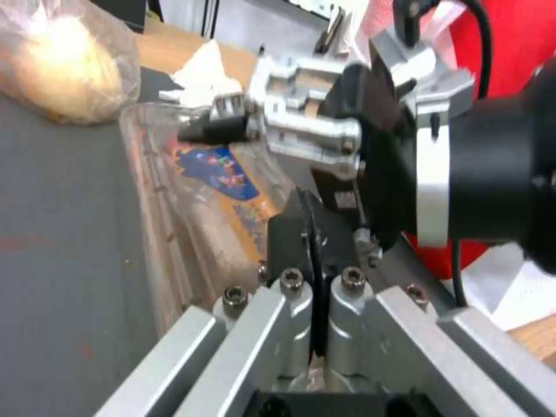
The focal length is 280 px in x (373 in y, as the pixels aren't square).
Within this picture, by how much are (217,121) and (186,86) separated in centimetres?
22.1

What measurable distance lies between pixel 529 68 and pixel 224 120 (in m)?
0.208

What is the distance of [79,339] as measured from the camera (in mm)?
129

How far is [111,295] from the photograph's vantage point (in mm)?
148

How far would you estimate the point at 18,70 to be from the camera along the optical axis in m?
0.208

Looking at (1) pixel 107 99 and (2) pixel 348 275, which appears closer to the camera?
(2) pixel 348 275

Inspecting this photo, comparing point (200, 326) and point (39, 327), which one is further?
point (39, 327)

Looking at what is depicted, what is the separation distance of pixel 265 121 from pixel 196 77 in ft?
0.780

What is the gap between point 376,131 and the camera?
0.378ft

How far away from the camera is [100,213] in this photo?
0.596 feet

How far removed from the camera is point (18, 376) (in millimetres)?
112

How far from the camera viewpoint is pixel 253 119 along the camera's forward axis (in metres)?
0.131

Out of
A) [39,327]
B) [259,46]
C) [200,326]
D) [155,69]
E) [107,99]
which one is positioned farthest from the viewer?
[259,46]

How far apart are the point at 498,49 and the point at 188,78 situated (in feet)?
0.960

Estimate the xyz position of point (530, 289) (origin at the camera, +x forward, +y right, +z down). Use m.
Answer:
(0.230, 0.209, 0.049)

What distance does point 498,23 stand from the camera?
0.197 m

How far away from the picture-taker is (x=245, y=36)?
3.175 meters

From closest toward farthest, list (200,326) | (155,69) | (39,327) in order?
(200,326) < (39,327) < (155,69)

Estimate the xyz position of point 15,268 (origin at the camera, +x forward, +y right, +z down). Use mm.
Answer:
(139, -131, 22)

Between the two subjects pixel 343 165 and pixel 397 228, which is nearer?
pixel 343 165

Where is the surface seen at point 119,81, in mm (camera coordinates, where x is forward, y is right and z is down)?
(247, -140, -85)

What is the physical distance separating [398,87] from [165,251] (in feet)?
0.510
